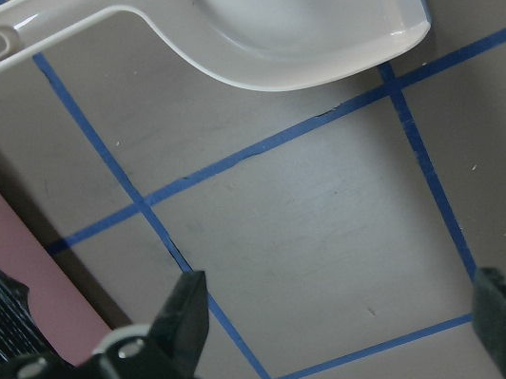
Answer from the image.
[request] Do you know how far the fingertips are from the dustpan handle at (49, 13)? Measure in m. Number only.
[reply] 0.23
